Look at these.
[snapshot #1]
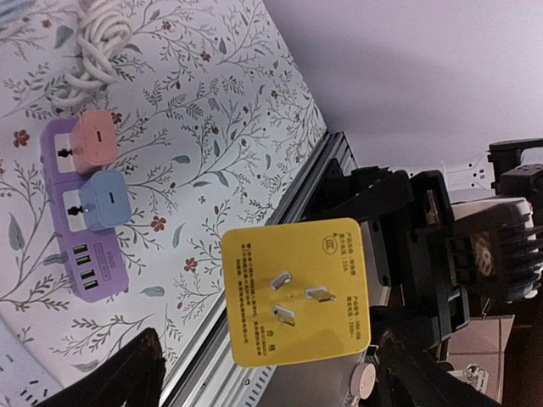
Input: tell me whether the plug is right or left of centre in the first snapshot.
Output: left
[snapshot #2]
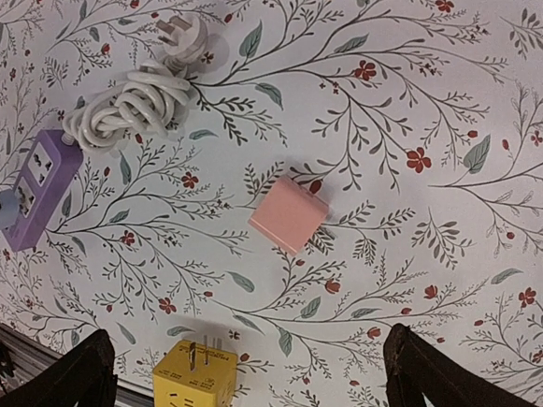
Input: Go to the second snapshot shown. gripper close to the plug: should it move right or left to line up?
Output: left
